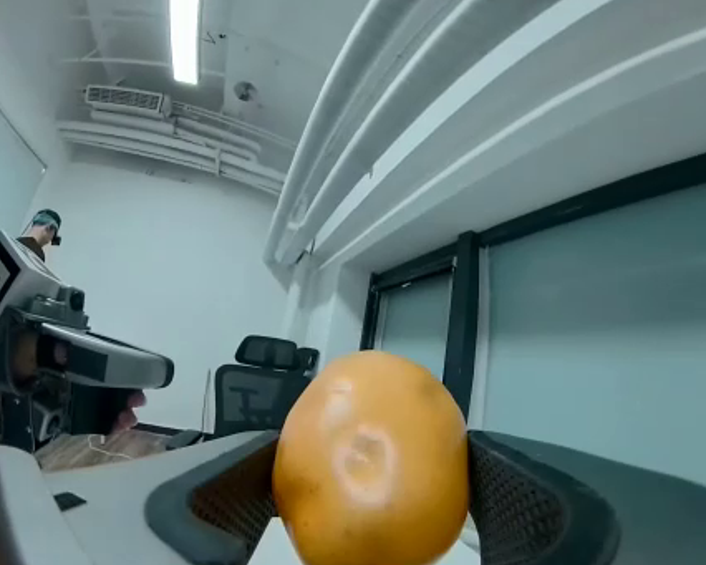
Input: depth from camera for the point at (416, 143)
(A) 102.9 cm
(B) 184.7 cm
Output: (A) 102.9 cm
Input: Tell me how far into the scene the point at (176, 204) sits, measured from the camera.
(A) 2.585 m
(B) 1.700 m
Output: (A) 2.585 m
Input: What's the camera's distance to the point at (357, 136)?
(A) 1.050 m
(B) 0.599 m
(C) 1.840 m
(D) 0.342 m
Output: (A) 1.050 m
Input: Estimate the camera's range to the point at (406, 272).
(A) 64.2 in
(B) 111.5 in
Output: (A) 64.2 in
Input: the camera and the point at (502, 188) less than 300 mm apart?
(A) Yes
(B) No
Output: (B) No
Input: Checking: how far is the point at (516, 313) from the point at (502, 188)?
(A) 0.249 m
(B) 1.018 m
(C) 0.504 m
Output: (C) 0.504 m
